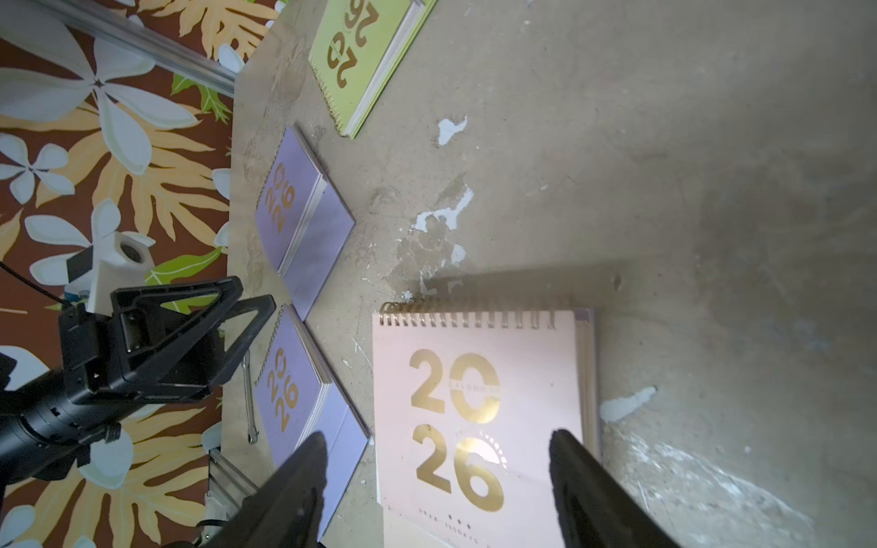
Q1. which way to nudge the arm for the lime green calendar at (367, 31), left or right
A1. I'd say left.

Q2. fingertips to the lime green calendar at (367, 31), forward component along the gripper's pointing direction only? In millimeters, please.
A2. 326 millimeters forward.

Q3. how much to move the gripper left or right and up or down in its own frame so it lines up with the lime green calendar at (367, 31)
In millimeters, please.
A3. You'd move 75 millimeters left and 155 millimeters up.

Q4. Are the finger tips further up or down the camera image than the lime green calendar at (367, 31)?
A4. The finger tips are further down in the camera image.

